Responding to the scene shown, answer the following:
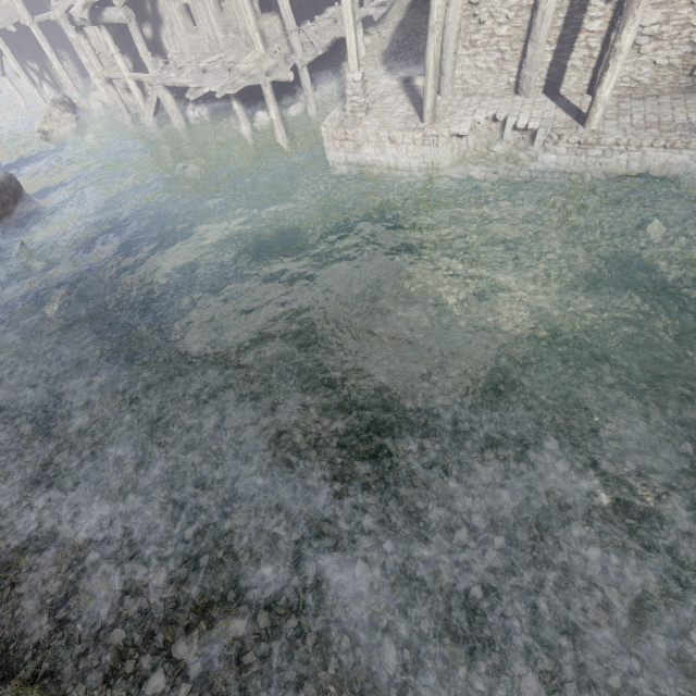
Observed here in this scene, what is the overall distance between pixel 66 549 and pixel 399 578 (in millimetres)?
5997

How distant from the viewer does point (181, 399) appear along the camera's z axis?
8.41 m

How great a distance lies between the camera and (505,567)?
17.7 ft

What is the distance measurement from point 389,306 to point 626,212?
23.0ft

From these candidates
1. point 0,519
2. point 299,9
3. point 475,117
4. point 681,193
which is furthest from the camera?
point 299,9

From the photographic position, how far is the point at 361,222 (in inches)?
451

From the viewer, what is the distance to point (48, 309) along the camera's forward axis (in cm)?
1149

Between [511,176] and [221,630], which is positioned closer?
[221,630]

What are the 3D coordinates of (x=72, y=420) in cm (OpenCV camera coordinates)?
(-671, 176, 847)

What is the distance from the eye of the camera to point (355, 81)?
11.6 m

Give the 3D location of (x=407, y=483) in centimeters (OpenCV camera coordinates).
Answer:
(109, 249, 641)

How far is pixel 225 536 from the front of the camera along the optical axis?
6.26 m

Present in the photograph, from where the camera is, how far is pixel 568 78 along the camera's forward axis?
433 inches

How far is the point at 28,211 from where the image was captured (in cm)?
1577

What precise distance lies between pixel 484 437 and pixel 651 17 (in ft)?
40.1

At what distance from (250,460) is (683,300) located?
1006cm

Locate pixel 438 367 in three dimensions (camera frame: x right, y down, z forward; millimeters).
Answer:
(2032, 426, 7789)

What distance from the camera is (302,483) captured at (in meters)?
6.70

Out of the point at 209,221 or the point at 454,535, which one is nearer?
the point at 454,535

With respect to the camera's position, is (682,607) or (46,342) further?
(46,342)

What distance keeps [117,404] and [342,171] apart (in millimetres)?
10933

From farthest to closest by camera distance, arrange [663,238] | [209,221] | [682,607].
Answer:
1. [209,221]
2. [663,238]
3. [682,607]

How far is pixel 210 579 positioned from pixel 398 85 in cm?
1641
